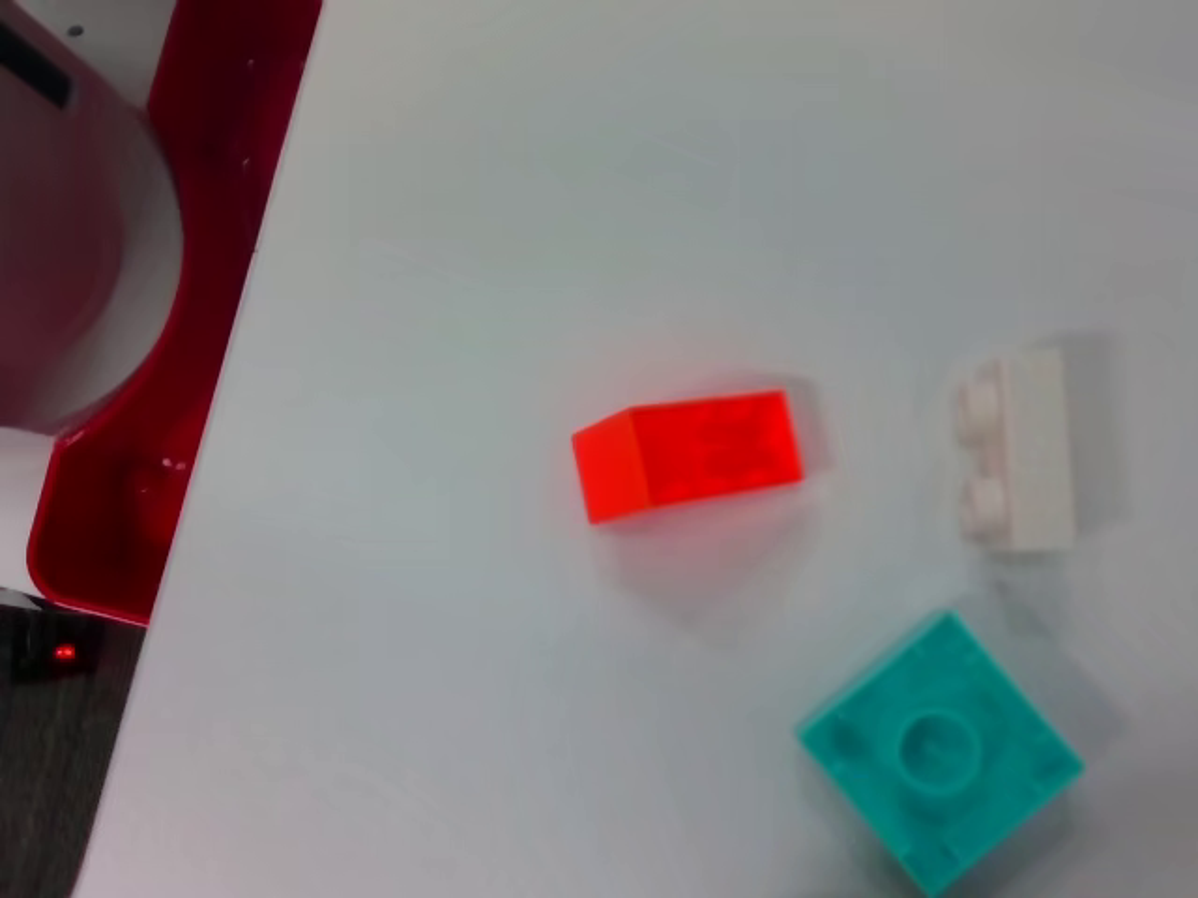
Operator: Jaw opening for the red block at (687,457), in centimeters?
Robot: Maybe 1.6 cm.
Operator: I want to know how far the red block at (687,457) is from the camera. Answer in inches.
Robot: Approximately 7.0 in.
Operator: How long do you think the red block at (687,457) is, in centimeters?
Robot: I'd guess 3.6 cm.
